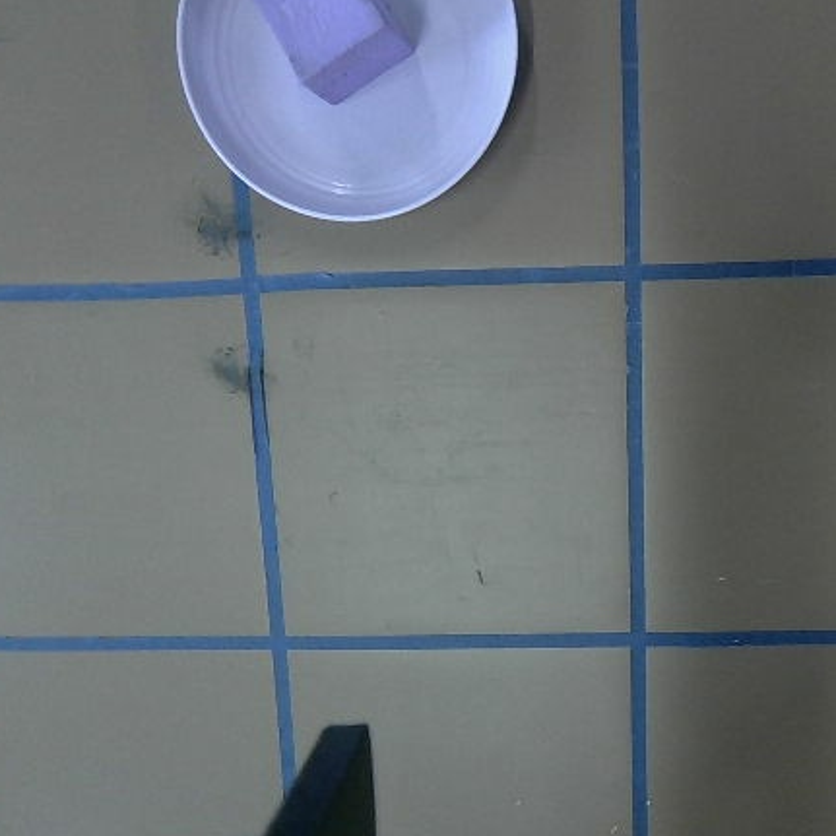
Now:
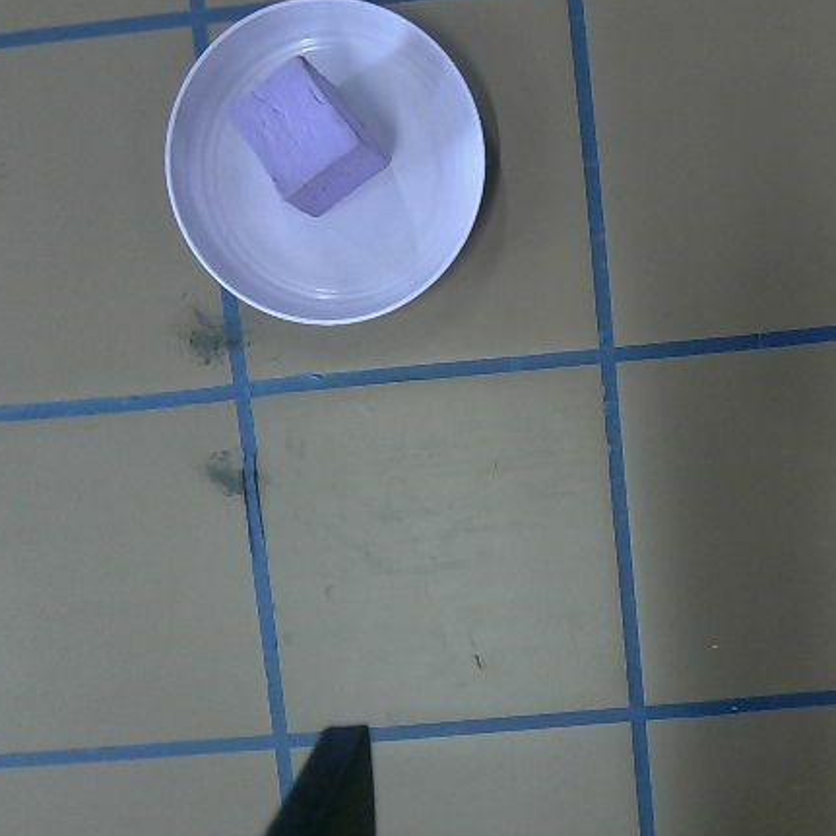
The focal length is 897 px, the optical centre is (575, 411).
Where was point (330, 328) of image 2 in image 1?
[344, 225]
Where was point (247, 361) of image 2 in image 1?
[257, 255]
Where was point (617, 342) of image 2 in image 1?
[644, 259]
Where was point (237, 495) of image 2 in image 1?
[242, 393]
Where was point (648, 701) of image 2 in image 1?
[650, 628]
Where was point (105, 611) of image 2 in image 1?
[105, 503]
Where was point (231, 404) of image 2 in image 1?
[239, 298]
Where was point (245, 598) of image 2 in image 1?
[247, 498]
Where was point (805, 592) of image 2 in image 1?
[818, 530]
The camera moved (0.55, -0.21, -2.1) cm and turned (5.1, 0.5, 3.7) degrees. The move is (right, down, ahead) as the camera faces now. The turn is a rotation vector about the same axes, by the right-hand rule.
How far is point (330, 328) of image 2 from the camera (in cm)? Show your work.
Match in image 1: (344, 225)
Lens distortion: small
With the camera's turn undone = (344, 225) rotated by (-5.1, -0.5, -3.7) degrees = (330, 322)
Disparity in y = 322 − 328 = -6 px, too small to triangulate
Depth ≈ 58.6 cm
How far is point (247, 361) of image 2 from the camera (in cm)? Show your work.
Match in image 1: (257, 255)
Lens distortion: small
With the camera's turn undone = (257, 255) rotated by (-5.1, -0.5, -3.7) degrees = (245, 357)
Disparity in y = 357 − 361 = -4 px, too small to triangulate
Depth ≈ 58.9 cm
